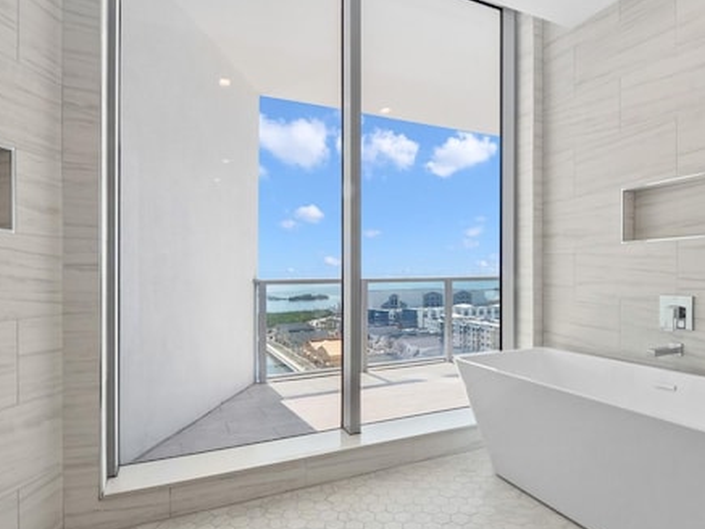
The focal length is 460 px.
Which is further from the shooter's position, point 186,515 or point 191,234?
point 191,234

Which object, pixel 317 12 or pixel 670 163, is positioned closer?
pixel 670 163

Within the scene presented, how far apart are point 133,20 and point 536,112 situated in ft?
8.20

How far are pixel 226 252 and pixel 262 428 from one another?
1.47m

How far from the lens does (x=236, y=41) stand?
3.57 meters

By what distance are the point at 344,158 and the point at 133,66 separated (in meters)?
1.23

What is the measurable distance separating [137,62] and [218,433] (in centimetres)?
222

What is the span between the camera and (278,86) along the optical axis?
404 cm

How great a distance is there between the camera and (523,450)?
2.05 m

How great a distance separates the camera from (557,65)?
299 centimetres

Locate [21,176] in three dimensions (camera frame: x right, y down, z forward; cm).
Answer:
(-119, -32, 183)

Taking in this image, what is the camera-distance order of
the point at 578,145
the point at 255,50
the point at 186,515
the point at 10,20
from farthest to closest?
the point at 255,50 > the point at 578,145 > the point at 186,515 > the point at 10,20

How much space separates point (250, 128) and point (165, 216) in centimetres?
139

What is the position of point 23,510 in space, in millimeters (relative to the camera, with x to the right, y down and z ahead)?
(-1186, 902, 1789)

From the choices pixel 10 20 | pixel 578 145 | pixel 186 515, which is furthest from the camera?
pixel 578 145

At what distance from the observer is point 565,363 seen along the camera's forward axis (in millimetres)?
2657

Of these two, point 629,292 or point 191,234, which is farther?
point 191,234

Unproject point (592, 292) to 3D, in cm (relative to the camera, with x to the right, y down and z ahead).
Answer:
(149, 18, 269)

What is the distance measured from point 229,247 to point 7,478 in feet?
7.72

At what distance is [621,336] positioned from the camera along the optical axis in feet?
8.16

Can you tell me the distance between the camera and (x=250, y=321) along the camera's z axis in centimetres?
418

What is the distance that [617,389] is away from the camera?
2.35 metres

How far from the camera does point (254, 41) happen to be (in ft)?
11.7
